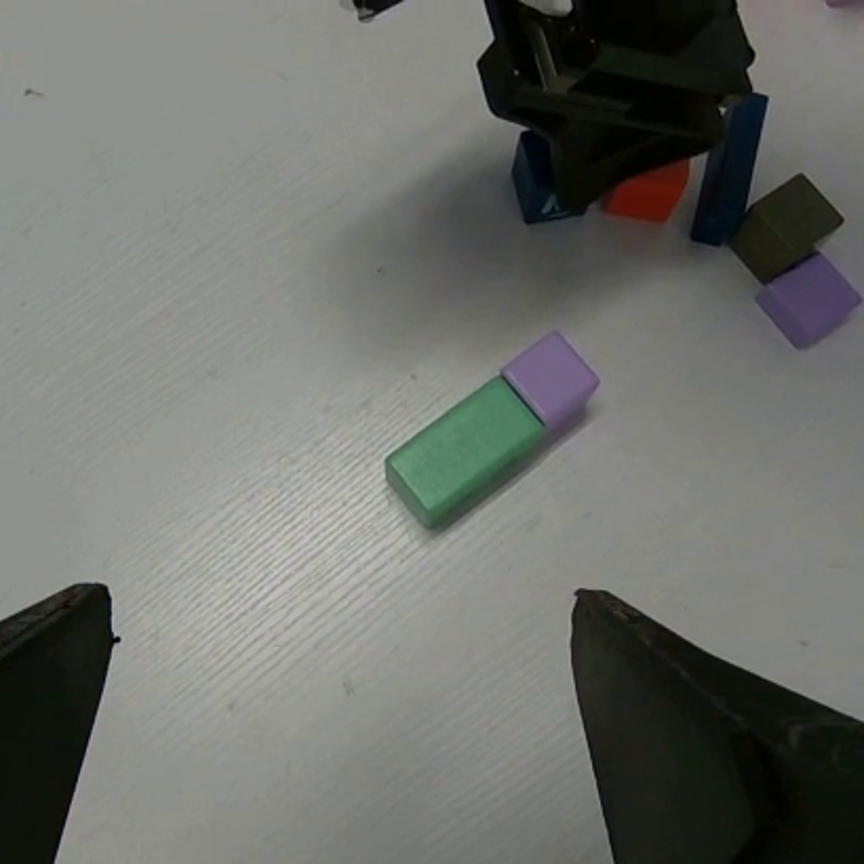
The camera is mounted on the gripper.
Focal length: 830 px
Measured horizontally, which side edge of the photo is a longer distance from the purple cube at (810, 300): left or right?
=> left
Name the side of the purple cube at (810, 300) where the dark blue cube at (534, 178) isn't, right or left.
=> right
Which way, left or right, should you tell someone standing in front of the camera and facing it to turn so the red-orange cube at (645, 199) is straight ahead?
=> left
